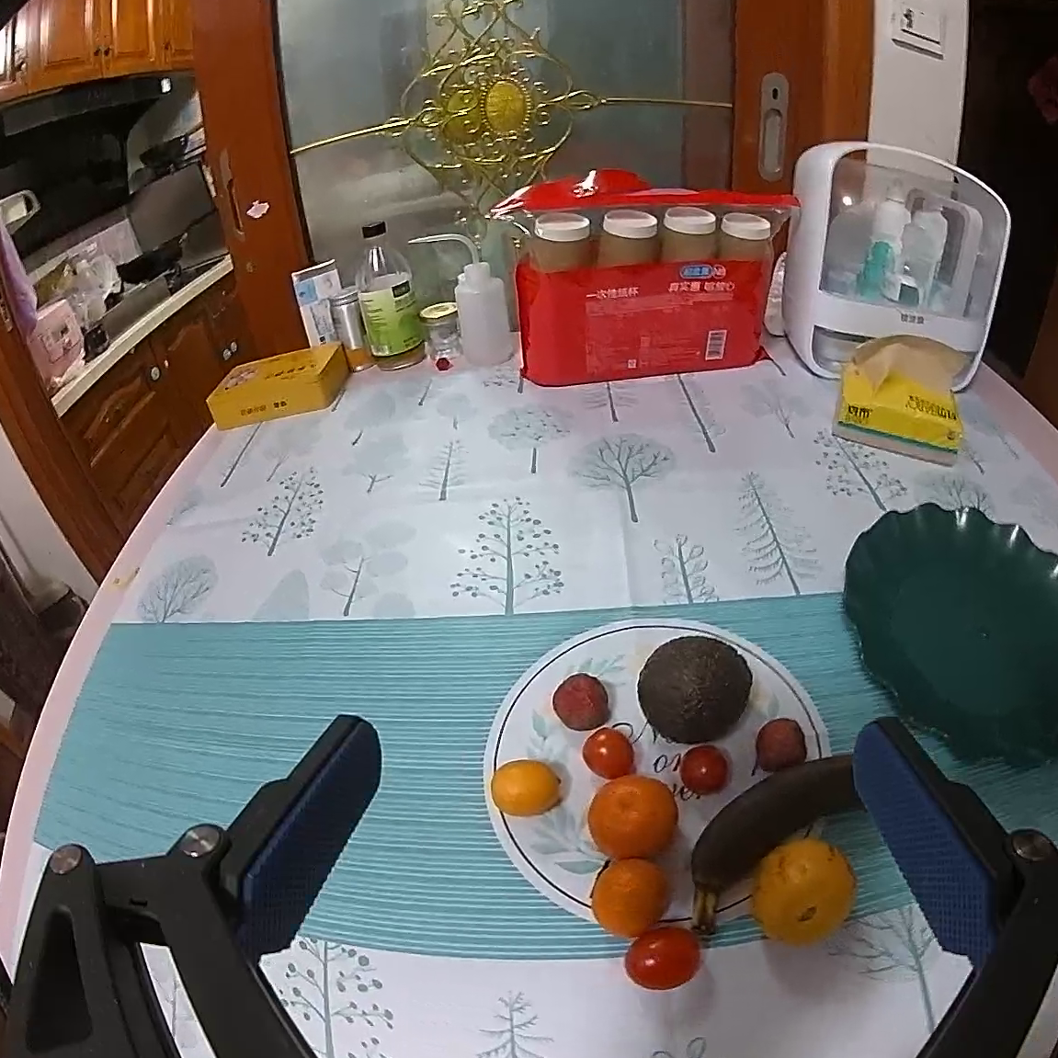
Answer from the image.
**Question:** Photographed from the same distance, which would take up more pixels in the image, the red tomato at (662, 957) or the avocado?
**Answer:** The avocado

**Question:** Would it be a mistake to say the red tomato at (662, 957) is bigger than the avocado?
**Answer:** Yes

